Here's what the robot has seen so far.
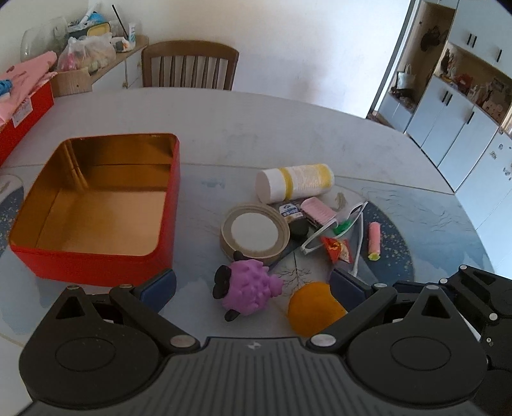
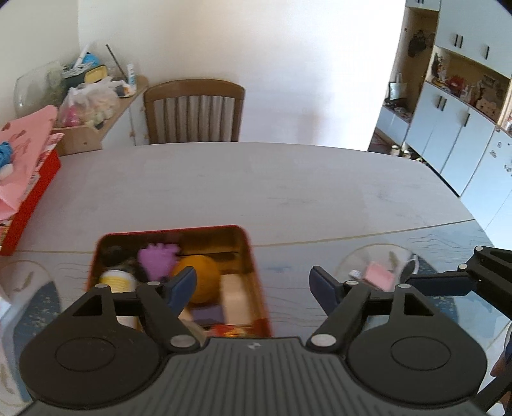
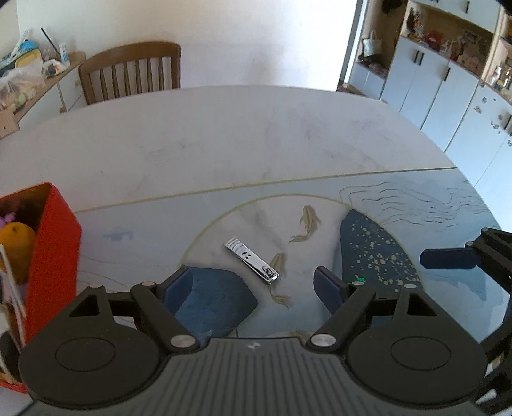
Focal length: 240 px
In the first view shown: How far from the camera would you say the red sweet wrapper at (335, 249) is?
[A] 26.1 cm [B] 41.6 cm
A

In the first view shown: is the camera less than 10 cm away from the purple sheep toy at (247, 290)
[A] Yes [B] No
B

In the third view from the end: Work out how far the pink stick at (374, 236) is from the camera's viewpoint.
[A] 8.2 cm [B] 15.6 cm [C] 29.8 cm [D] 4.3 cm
C

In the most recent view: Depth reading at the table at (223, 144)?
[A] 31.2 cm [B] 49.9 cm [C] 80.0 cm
A

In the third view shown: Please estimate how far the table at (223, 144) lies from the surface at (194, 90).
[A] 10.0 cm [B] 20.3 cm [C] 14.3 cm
B

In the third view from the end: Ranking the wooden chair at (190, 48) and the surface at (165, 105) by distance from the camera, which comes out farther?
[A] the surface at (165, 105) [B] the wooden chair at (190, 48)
B

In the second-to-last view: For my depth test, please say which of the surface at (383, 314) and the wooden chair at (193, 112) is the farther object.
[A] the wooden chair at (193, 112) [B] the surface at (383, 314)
A

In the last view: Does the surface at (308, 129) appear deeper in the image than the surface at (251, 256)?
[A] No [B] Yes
B

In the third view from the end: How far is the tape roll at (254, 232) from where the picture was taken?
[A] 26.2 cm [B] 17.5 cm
A

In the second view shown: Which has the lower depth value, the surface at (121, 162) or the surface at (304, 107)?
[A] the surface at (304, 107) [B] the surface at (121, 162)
B

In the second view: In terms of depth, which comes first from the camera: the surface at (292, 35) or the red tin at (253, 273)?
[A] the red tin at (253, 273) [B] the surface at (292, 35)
A

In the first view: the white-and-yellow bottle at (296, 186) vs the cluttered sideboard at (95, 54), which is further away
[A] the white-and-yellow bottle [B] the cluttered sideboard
B

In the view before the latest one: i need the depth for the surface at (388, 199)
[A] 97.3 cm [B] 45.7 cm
B

